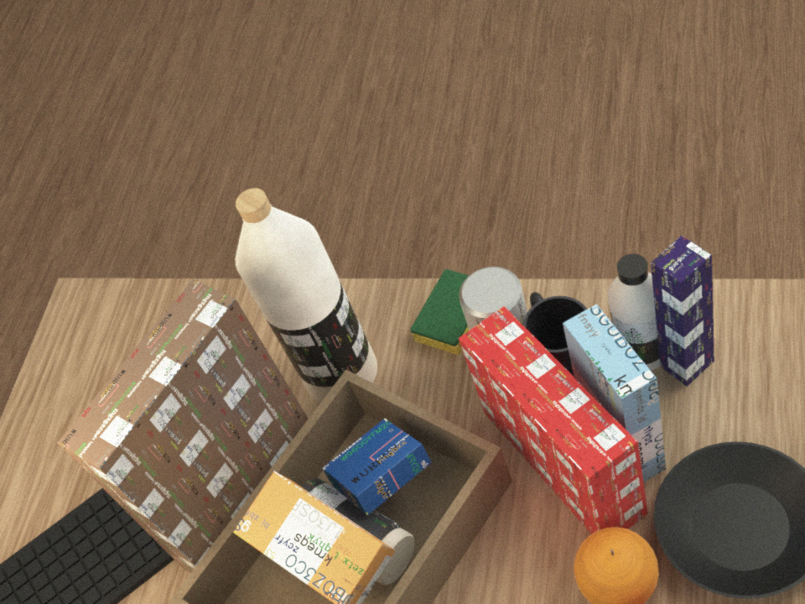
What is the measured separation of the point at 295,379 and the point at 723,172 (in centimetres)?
133.9

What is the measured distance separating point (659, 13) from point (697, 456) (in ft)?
5.803

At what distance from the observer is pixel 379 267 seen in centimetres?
240.5

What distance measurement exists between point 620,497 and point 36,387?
29.49 inches

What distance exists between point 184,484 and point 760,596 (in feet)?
1.777

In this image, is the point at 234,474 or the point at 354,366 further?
the point at 354,366

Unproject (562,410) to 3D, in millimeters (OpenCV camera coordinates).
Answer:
(147, 100, 1036)

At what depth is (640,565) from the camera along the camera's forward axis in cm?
102.6

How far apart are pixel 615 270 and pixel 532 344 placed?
1215 mm

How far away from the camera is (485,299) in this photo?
116.9cm

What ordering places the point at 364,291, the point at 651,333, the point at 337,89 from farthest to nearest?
1. the point at 337,89
2. the point at 364,291
3. the point at 651,333

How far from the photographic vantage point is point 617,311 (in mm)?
1139

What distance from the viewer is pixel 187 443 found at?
104.3 centimetres

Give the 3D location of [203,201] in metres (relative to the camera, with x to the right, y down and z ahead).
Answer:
(-0.468, -0.235, 2.643)

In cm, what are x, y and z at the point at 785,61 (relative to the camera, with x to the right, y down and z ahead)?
(84.1, -52.8, 247.2)

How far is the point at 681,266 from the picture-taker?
1.054m

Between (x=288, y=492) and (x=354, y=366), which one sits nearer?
(x=288, y=492)

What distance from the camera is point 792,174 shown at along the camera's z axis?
2.293 m

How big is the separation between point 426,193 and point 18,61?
53.54 inches

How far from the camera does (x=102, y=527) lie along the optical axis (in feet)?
4.086

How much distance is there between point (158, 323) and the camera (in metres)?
1.032

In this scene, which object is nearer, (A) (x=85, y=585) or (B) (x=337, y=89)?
(A) (x=85, y=585)

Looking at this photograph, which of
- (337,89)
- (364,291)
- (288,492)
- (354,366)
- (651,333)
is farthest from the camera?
(337,89)
